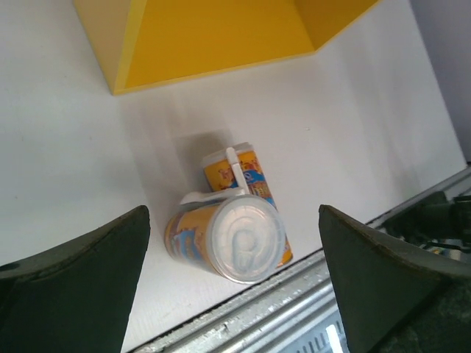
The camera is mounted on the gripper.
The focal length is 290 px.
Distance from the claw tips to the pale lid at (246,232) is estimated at 3 in.
